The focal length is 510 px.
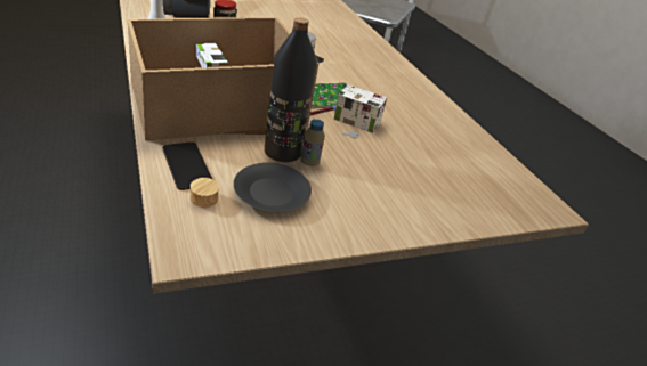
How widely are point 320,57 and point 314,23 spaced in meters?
0.33

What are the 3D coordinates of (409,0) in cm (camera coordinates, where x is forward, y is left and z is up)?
(274.5, -45.0, 97.5)

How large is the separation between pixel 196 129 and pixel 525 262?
4.434 feet

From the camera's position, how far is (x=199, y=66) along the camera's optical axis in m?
1.37

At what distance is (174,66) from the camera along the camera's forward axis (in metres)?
1.34

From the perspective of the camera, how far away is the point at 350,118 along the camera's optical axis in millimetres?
1301

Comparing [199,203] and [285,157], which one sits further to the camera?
[285,157]

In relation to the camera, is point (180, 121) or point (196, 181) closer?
point (196, 181)

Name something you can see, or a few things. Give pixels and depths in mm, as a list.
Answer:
- box (210,56): 1204 mm
- bottle (313,143): 1105 mm

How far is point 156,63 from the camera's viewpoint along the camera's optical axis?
1314 millimetres

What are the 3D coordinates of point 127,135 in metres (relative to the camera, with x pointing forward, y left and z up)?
(2.160, 0.862, 0.211)

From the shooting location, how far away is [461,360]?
155.4 centimetres

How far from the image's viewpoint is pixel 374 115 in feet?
4.17

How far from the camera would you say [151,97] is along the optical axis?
3.463 feet

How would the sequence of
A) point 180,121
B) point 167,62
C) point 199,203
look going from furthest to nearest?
point 167,62 → point 180,121 → point 199,203

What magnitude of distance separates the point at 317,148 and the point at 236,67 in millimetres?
251

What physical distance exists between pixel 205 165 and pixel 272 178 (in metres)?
0.14

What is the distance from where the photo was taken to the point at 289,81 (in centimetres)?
101.8
